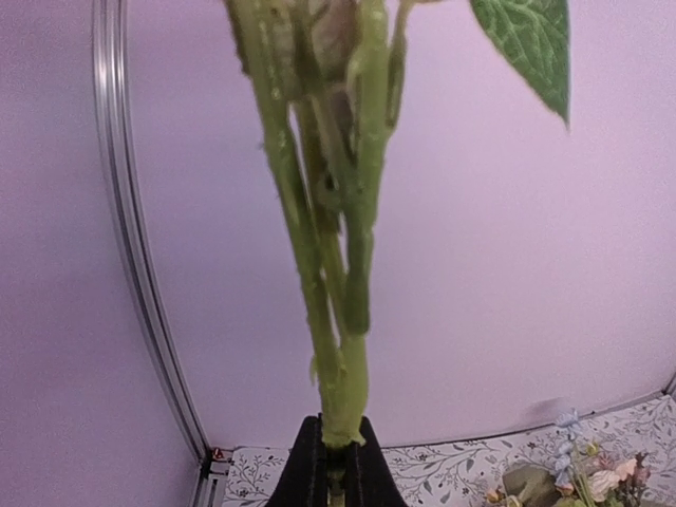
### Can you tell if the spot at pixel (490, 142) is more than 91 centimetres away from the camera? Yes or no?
no

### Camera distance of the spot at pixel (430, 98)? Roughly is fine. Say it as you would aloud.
thirty-eight centimetres

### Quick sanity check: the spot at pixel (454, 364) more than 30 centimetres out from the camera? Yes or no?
yes

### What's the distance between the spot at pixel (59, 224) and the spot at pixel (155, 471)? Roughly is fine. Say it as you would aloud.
forty centimetres

